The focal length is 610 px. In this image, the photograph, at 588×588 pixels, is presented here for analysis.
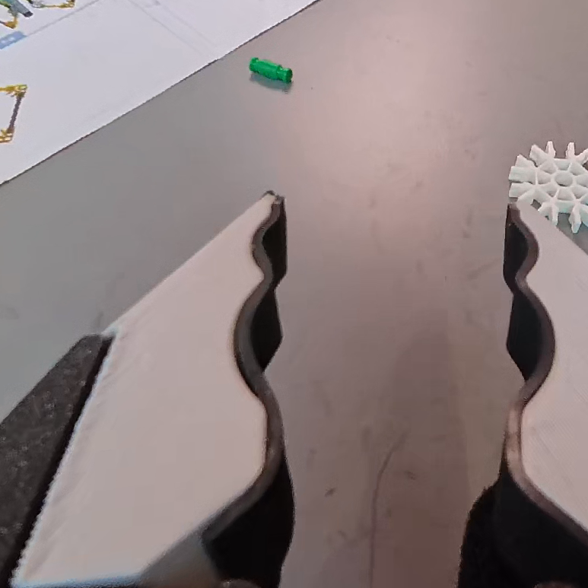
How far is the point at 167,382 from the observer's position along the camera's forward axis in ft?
0.30

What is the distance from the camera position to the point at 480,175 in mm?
216

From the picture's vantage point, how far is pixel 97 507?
0.247 feet

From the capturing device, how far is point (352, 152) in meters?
0.23

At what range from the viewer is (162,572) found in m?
0.07

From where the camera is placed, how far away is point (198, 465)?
0.08 metres
